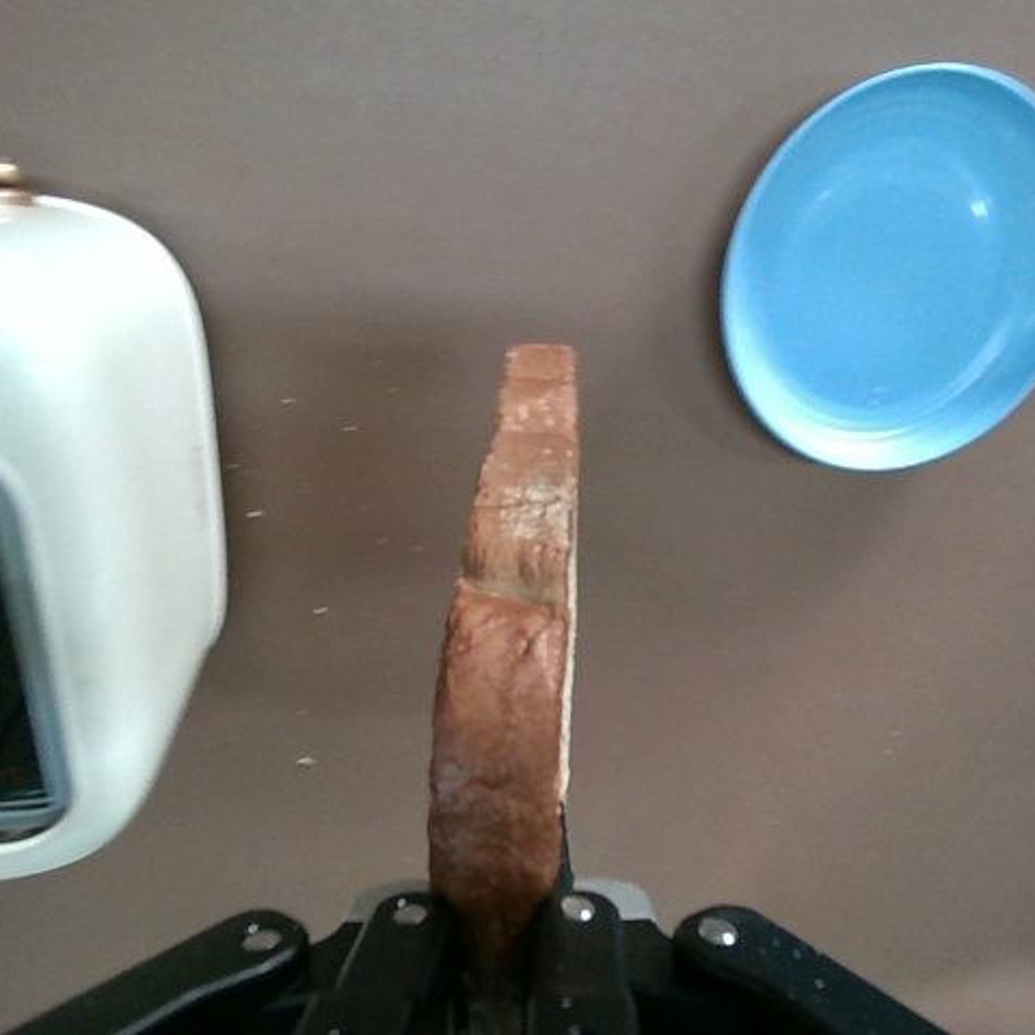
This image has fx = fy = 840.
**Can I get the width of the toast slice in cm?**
Roughly 1.8 centimeters

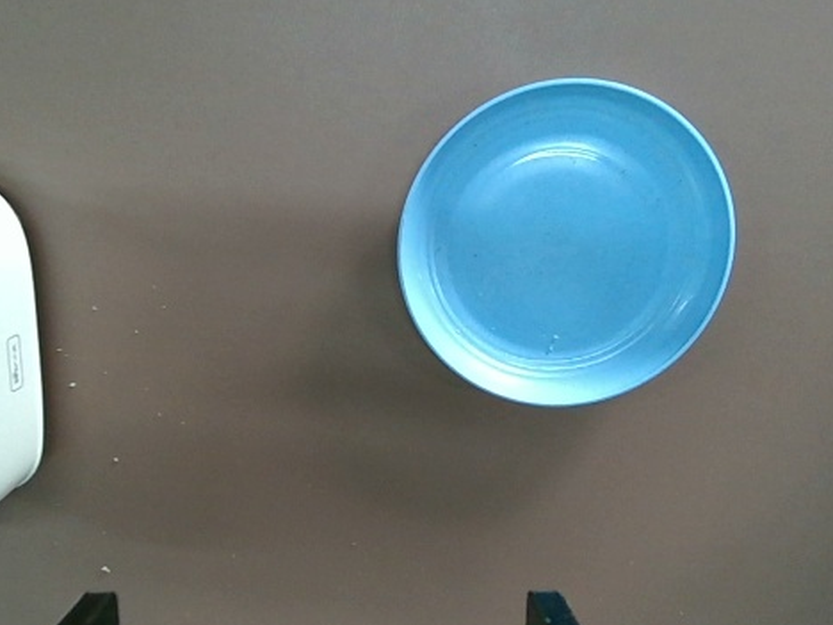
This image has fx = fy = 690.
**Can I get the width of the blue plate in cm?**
Roughly 19.8 centimeters

